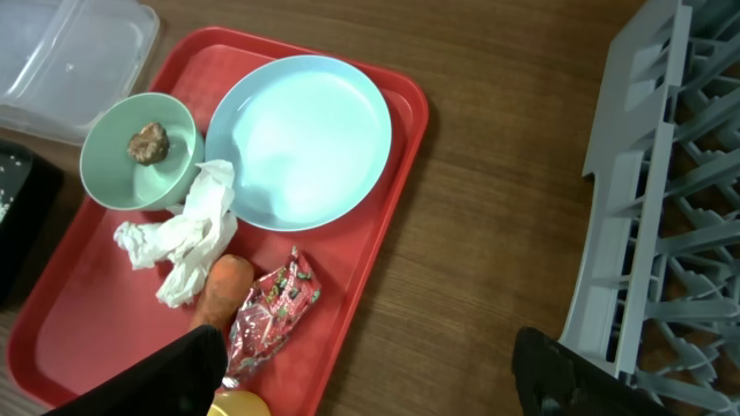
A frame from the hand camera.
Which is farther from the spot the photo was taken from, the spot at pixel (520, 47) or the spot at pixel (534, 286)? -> Looks like the spot at pixel (520, 47).
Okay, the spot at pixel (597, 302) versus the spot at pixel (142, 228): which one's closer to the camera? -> The spot at pixel (597, 302) is closer to the camera.
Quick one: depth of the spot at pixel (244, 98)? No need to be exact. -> 39 centimetres, roughly.
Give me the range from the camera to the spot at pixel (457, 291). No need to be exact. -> Looks like 33 centimetres.
